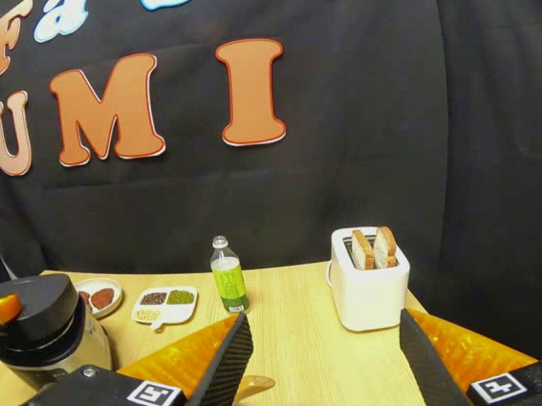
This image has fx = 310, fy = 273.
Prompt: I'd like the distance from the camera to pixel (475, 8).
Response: ~555mm

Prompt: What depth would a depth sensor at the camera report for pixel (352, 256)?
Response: ~570mm

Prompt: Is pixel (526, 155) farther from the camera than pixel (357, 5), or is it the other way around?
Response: pixel (357, 5)

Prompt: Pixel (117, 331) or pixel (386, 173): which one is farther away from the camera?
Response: pixel (386, 173)

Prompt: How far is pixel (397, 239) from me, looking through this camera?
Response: ~916mm

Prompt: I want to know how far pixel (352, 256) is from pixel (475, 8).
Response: ~855mm

